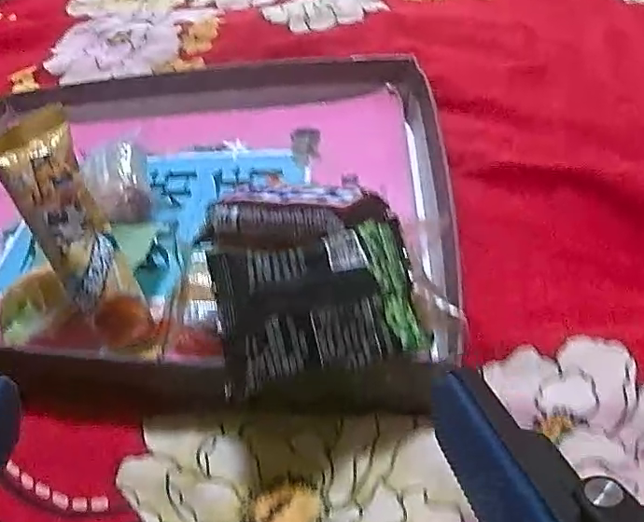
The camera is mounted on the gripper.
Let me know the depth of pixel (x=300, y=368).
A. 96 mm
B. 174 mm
B. 174 mm
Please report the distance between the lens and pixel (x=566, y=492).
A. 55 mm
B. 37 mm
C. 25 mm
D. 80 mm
D. 80 mm
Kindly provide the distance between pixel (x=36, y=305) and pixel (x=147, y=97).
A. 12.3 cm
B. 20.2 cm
B. 20.2 cm
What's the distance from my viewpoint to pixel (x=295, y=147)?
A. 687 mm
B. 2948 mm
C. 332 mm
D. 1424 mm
C. 332 mm
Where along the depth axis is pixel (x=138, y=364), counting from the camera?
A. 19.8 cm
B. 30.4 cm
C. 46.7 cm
A. 19.8 cm
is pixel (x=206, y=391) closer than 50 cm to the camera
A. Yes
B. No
A. Yes
